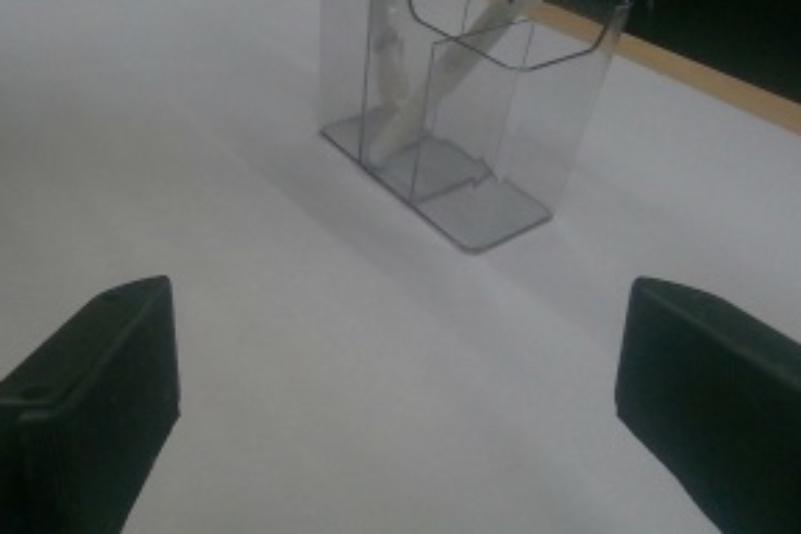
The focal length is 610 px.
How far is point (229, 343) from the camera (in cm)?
22.4
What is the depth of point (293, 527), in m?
0.17
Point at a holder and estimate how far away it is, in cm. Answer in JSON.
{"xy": [460, 101], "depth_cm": 23.4}
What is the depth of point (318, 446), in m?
0.19
